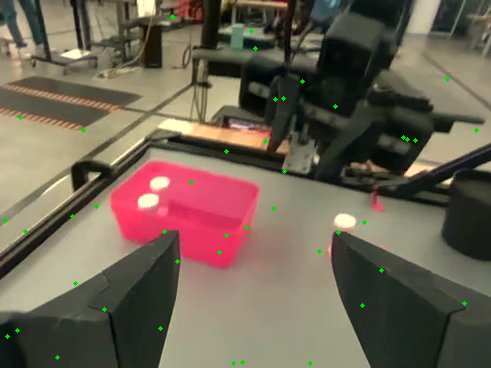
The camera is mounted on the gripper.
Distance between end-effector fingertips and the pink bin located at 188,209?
43.1 centimeters
